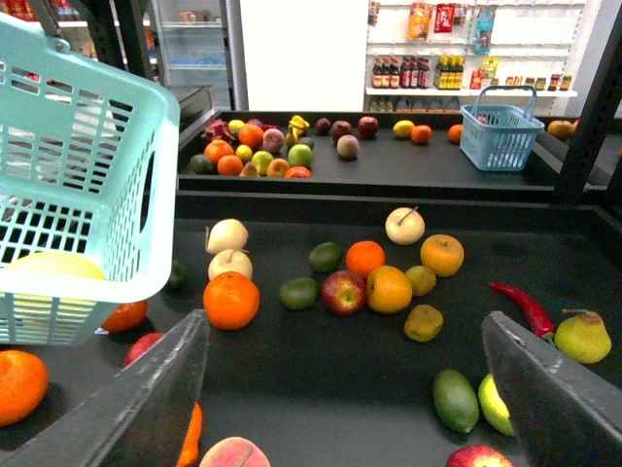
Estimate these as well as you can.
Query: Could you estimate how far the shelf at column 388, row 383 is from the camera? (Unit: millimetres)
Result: Roughly 586 millimetres
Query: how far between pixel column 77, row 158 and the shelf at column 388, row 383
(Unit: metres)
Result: Roughly 0.534 metres
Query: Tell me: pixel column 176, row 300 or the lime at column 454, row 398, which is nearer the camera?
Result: The lime at column 454, row 398
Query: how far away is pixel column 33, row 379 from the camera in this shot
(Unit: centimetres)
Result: Roughly 52.3 centimetres
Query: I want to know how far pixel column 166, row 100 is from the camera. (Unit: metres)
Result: Roughly 0.410 metres
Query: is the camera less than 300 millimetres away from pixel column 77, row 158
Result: No
